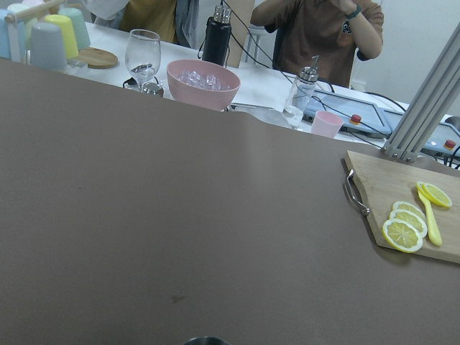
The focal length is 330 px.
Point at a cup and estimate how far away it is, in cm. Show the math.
Position in the image: (326, 125)
Edges: (314, 120), (340, 127)
Size in the image = √((340 - 314)² + (127 - 120)²) = 27 px
Real size ≈ 6.9 cm
Distance from the camera = focal length × real size / size in the image = 330 × 6.9 / 27 = 84.3 cm
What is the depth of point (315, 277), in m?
0.416
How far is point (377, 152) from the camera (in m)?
0.720
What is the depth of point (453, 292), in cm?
45.1
